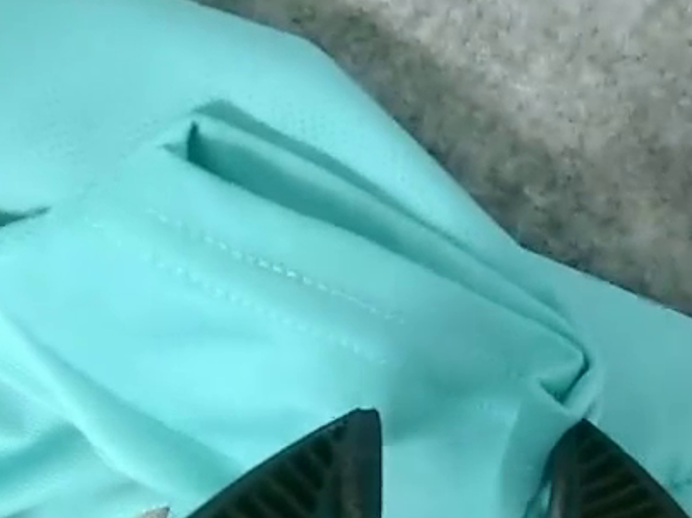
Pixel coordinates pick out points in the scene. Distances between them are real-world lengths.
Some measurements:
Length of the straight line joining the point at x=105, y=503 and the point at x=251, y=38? approx. 0.101m
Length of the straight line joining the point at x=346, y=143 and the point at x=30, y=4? approx. 0.057m
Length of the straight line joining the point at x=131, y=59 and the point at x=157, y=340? approx. 0.051m
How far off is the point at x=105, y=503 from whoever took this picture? approx. 0.169m
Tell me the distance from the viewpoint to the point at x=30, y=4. approx. 0.139m
